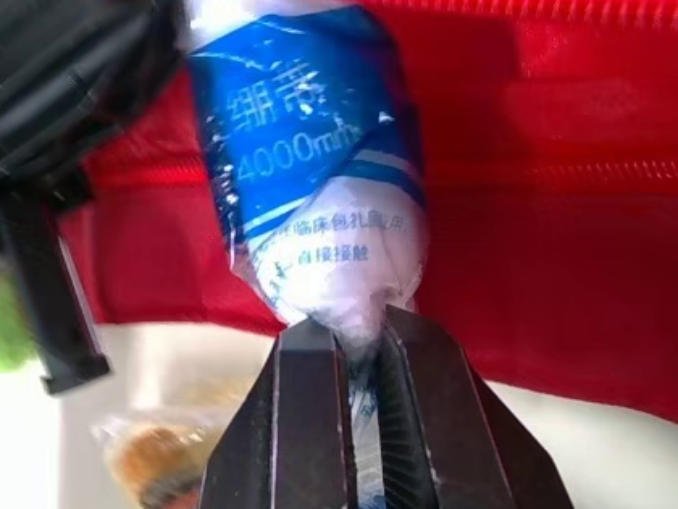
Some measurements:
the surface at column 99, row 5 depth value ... 102 mm
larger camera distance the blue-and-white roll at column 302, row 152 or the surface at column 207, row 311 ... the surface at column 207, row 311
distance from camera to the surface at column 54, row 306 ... 134 mm
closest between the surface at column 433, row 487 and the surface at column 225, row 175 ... the surface at column 433, row 487
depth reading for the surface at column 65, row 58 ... 105 mm
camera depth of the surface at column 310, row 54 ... 97 mm
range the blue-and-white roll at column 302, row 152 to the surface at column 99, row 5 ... 43 mm
